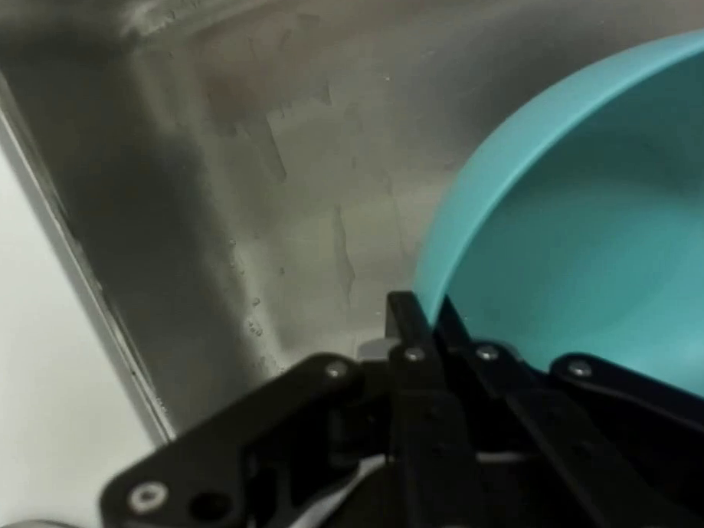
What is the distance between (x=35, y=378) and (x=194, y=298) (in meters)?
0.13

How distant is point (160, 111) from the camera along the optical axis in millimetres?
421

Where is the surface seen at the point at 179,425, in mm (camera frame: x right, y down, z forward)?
(-130, 122, 415)

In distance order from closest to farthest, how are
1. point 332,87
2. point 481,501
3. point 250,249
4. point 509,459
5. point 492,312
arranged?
1. point 481,501
2. point 509,459
3. point 492,312
4. point 332,87
5. point 250,249

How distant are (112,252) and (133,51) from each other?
144 millimetres

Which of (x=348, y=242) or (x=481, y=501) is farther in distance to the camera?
(x=348, y=242)

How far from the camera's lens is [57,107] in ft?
1.16

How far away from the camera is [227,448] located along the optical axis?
0.09 meters

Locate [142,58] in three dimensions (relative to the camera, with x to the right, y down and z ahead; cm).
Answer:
(-15.2, -14.9, 39.9)

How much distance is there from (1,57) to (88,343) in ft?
0.62

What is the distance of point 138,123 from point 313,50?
0.463ft

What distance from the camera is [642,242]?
211mm

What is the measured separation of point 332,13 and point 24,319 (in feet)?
0.99

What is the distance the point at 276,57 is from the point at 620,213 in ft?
0.91

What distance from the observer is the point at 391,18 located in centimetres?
37.6

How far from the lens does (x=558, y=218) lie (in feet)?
0.66

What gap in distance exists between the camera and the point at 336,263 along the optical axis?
0.47 meters

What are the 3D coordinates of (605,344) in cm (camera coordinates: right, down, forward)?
(9.7, 3.1, 22.3)

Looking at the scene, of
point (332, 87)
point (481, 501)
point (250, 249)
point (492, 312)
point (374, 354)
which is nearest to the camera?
point (481, 501)

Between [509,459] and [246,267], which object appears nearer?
[509,459]

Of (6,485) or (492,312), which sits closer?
(492,312)

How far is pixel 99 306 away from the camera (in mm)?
370

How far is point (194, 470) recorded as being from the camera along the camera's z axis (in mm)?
89
